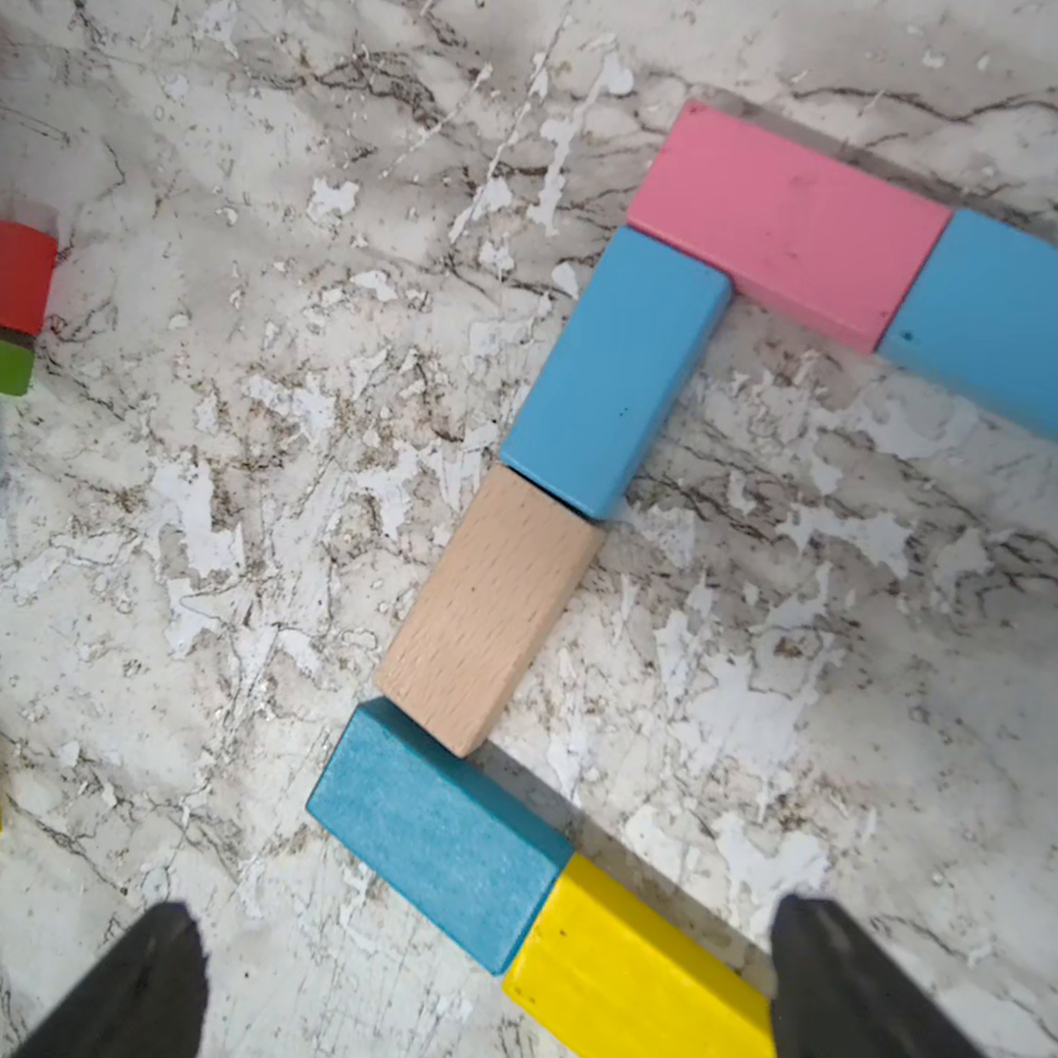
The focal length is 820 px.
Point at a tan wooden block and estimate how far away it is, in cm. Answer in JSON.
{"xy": [515, 559], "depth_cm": 18.9}
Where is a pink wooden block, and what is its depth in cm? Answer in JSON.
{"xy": [822, 239], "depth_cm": 17.1}
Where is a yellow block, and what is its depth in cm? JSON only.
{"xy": [669, 1024], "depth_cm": 17.1}
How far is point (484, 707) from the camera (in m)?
0.190
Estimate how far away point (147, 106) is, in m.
0.253
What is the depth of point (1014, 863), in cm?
16.5
